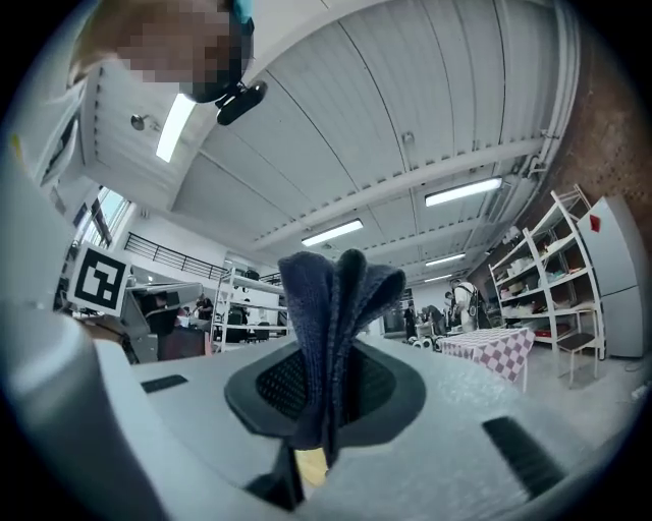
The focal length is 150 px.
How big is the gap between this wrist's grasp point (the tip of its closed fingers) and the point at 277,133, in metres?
1.961

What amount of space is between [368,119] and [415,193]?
1456mm

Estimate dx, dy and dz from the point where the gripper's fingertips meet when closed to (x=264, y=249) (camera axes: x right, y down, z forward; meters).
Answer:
(-1.666, -0.220, 3.776)

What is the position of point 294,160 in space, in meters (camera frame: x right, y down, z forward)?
(-0.406, -1.196, 1.707)

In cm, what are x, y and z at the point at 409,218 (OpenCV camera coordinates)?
(163.6, -76.2, 282.4)

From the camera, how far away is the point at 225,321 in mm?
2090

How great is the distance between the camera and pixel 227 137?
1311 mm

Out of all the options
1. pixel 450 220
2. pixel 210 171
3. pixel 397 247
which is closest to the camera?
pixel 210 171

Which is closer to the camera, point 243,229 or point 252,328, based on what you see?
point 252,328

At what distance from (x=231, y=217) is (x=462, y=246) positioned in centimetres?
626.7

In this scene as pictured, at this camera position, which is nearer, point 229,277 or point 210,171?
point 210,171

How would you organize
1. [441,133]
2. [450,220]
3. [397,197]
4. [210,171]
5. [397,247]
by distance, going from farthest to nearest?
[397,247] → [450,220] → [397,197] → [210,171] → [441,133]

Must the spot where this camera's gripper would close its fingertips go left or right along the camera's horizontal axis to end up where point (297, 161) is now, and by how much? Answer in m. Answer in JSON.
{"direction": "left", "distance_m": 0.362}

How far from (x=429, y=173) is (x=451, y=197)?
1.593ft

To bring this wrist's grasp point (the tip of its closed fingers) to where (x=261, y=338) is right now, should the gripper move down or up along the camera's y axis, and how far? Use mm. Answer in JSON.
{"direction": "down", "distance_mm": 1899}

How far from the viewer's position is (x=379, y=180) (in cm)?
202.1

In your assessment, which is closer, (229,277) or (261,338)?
(229,277)

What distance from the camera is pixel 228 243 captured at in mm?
3030

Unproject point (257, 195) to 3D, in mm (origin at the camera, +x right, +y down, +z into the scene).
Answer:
(-1110, -953, 2205)

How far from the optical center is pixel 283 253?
13.672 ft

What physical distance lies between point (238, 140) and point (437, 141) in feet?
7.779

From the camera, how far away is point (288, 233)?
2.867 meters

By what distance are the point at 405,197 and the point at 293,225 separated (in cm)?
204.1

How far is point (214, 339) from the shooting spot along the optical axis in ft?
7.576

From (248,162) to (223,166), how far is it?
0.351m

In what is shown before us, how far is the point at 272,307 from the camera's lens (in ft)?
10.075

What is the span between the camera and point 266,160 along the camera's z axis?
1.668m
